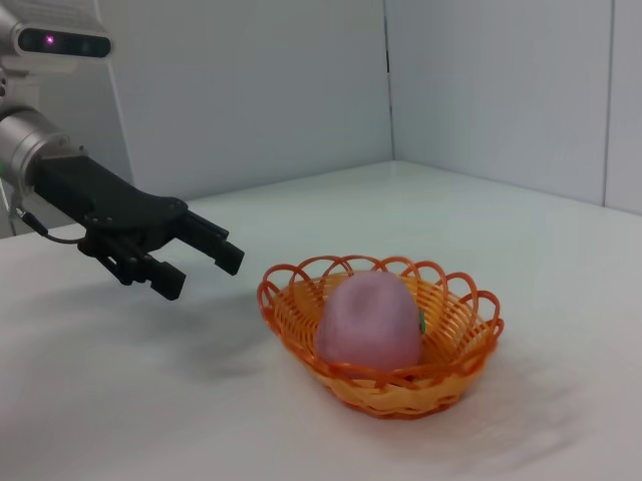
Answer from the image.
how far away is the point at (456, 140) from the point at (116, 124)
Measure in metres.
Close to 0.453 m.
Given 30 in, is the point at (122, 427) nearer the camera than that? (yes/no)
Yes.
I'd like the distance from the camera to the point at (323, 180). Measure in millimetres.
It's about 889 mm away.
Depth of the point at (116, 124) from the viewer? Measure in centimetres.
Roughly 80.8 cm.
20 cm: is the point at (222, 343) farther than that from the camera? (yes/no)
Yes.
